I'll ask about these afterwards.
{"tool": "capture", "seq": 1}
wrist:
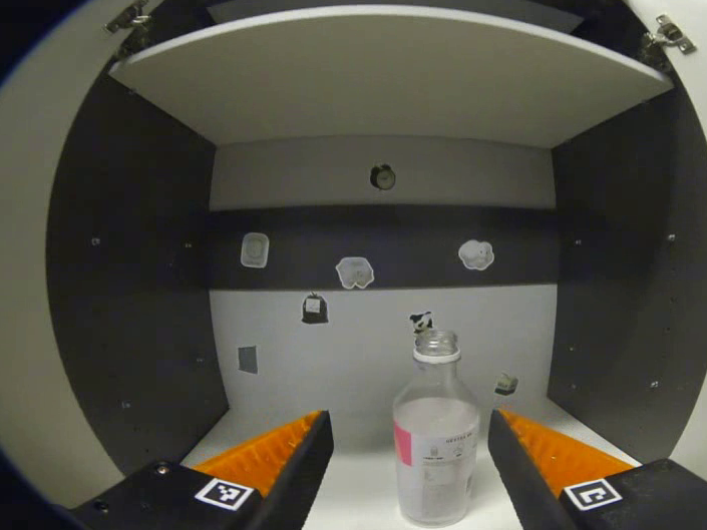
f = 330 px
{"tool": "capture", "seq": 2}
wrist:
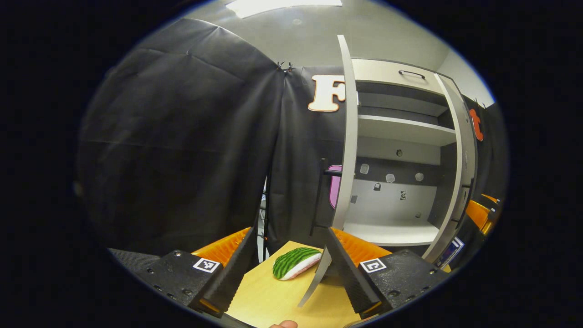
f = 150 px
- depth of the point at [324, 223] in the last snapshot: 76.1 cm
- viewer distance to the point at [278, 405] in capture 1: 42.4 cm
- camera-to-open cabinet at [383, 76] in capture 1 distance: 25.3 cm
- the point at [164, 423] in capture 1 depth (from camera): 25.8 cm
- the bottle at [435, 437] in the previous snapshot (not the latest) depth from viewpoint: 16.1 cm
